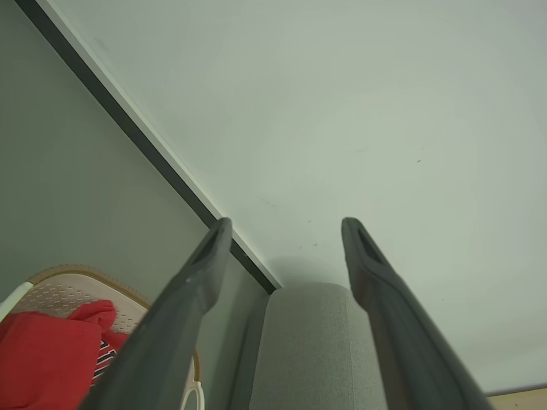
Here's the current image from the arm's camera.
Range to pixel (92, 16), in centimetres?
Approx. 52.7 cm

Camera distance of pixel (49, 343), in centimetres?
Approx. 31.3 cm

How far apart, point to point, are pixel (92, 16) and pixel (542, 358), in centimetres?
Approx. 190.3 cm

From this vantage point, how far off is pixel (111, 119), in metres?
Approx. 0.638 m

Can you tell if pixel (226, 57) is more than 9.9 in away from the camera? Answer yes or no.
Yes

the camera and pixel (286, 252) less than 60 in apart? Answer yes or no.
Yes

